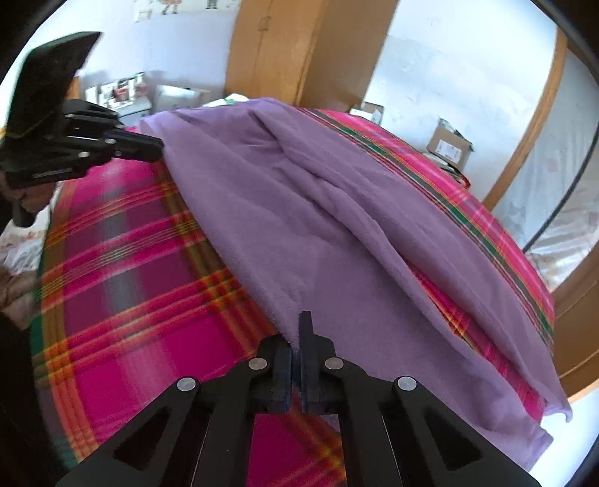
Input: What's the distance to the spot at (304, 233) from the camera position?
Output: Roughly 7.5 inches
Input: Which has the larger depth value, the spot at (297, 304) or the spot at (428, 131)?
Output: The spot at (428, 131)
Input: At what distance from the camera does the spot at (410, 183) appear?
Output: Roughly 13.2 inches
Input: How much more distant than the spot at (280, 452) is the spot at (397, 353)?
Output: Roughly 2.0 inches
Input: Find the depth of the spot at (273, 328).
Output: Roughly 5.6 inches
